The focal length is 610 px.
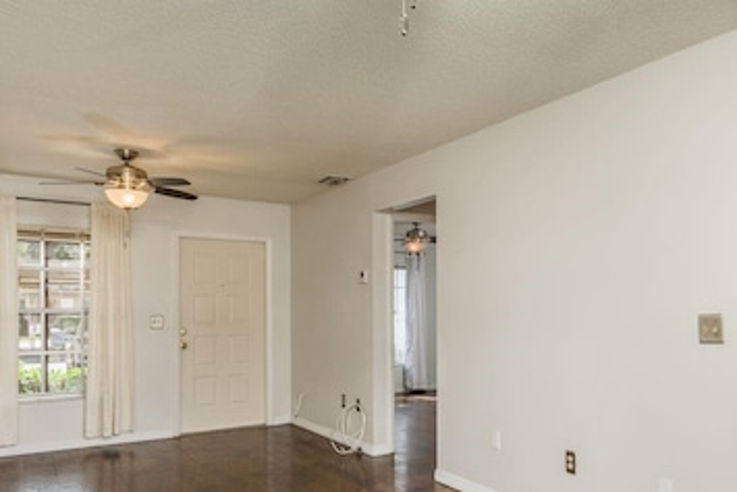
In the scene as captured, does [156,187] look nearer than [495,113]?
No

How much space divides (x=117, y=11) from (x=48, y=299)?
158 inches

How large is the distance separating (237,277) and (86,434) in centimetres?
210

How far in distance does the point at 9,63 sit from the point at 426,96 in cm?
206

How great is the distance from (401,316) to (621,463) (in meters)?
6.42

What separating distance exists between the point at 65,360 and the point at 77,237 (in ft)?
3.77

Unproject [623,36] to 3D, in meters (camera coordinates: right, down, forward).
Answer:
(1.14, -0.92, 2.70)

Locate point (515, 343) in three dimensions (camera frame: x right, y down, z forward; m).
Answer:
(0.93, 0.62, 3.70)

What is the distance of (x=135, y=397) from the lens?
20.0 feet

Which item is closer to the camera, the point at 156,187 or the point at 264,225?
the point at 156,187

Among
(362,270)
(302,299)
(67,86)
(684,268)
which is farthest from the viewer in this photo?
(302,299)

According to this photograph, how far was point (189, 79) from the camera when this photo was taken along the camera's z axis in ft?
11.1

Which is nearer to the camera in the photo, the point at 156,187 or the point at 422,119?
the point at 422,119

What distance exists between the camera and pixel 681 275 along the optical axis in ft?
9.00

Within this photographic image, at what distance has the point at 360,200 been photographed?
5608 millimetres

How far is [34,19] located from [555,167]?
2.58 m

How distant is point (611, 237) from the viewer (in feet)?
10.2

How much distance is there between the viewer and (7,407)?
553 centimetres

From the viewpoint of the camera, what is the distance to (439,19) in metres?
2.61

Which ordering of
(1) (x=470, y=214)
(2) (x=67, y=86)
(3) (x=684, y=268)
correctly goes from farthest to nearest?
(1) (x=470, y=214)
(2) (x=67, y=86)
(3) (x=684, y=268)

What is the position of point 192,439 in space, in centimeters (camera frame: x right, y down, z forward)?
(-172, 192, 605)

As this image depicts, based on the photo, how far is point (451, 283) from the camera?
4.33 metres

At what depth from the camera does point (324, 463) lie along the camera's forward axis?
16.2 feet
